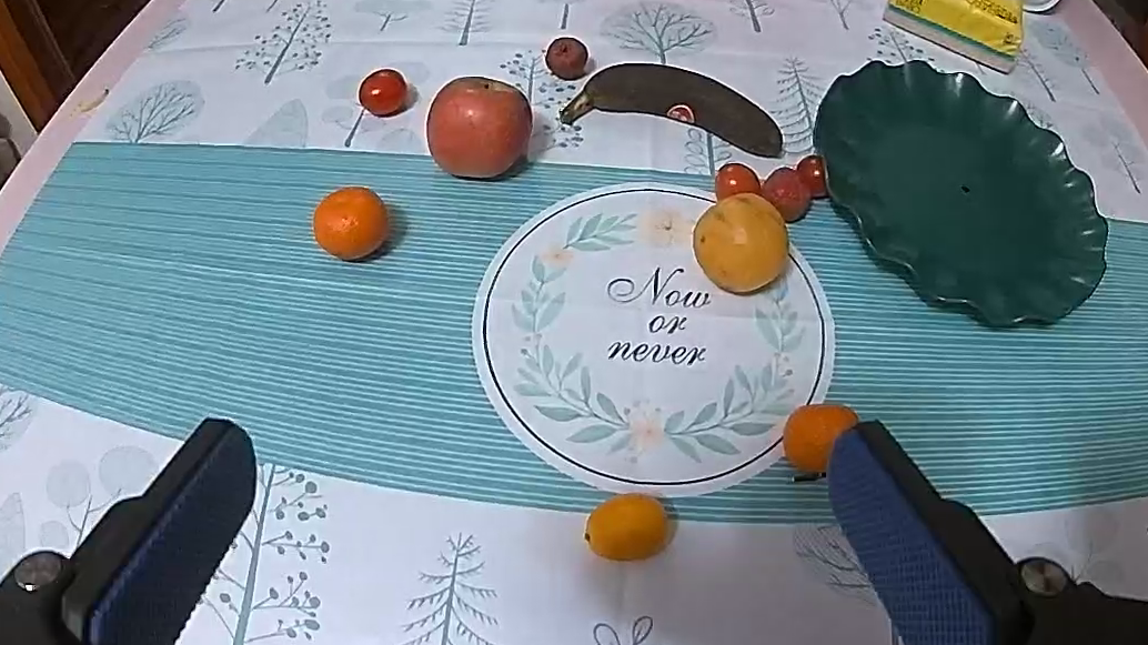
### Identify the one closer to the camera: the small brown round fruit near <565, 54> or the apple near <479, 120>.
That would be the apple.

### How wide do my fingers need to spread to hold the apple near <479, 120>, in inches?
roughly 2.6 inches

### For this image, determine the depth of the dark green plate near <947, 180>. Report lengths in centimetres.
42.2 centimetres.

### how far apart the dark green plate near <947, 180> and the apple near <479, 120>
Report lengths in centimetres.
Just about 33.0 centimetres.

